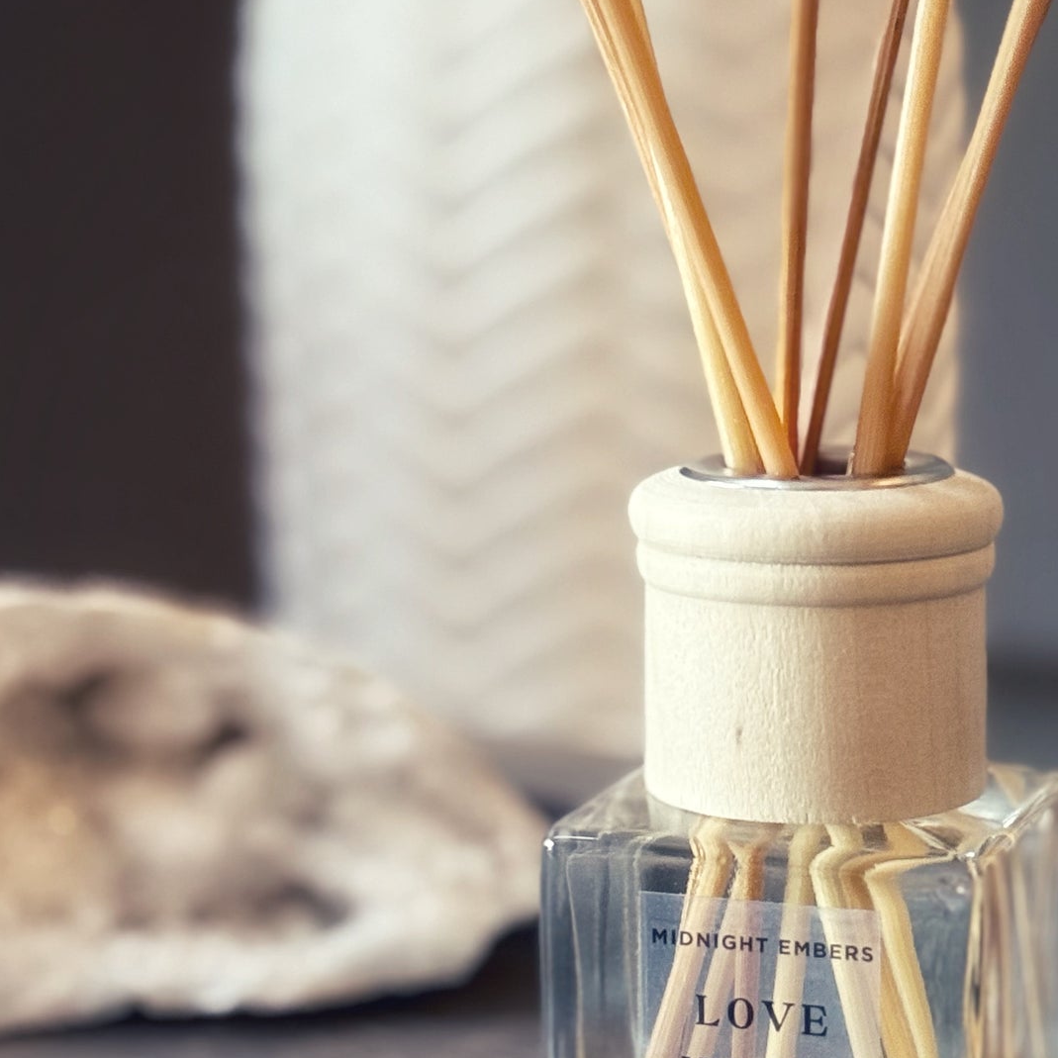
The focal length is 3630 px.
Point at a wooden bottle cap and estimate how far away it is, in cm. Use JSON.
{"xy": [817, 641], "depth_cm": 39.0}
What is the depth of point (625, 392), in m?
0.562
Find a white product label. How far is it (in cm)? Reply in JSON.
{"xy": [763, 1035], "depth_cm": 40.0}
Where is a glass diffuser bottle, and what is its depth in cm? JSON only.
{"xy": [812, 921], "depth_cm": 39.6}
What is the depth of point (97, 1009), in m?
0.494
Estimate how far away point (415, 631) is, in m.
0.597
